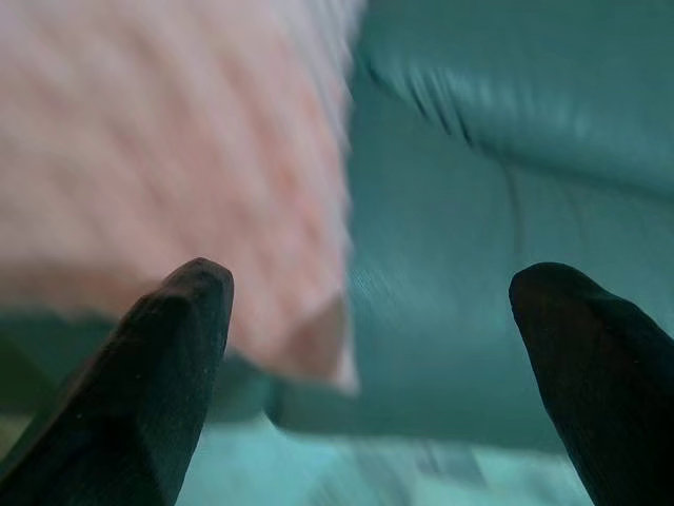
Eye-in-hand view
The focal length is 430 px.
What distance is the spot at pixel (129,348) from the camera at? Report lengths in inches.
2.6 inches
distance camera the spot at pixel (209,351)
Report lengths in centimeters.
8.7 centimeters
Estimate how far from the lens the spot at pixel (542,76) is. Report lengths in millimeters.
348 millimeters
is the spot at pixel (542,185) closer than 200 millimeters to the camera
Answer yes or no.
no
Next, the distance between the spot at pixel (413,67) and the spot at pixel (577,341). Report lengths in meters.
0.285 meters
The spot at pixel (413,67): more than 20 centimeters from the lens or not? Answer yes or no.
yes
